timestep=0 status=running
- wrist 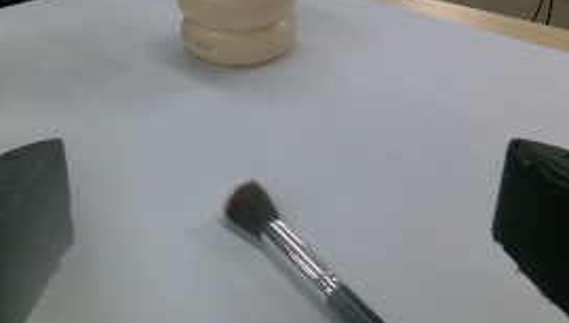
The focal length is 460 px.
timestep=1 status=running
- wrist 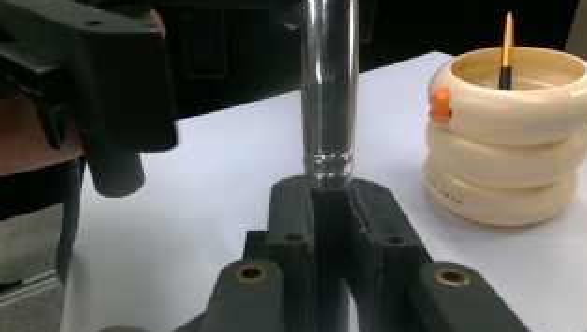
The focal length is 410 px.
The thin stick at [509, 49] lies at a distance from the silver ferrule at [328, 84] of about 26.0 centimeters.
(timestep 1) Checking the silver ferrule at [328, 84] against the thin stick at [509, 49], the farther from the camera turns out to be the thin stick.
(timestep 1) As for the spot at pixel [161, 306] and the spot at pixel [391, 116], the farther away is the spot at pixel [391, 116].
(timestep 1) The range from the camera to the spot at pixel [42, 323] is 119.8 centimeters.
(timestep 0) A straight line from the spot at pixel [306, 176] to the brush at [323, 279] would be 8.1 centimeters long.
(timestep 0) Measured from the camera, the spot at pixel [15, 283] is 6.8 centimeters away.
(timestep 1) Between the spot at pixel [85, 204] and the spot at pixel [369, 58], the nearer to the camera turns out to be the spot at pixel [85, 204].
